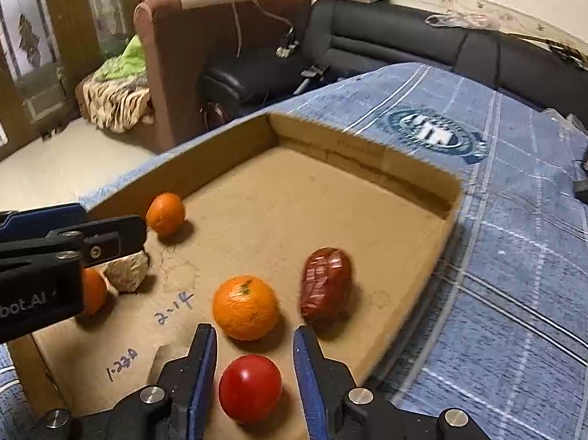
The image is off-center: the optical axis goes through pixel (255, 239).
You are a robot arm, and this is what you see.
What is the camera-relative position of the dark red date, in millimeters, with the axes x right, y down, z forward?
[39, 19, 165]
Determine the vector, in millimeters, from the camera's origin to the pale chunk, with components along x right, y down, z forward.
[-77, 14, 191]
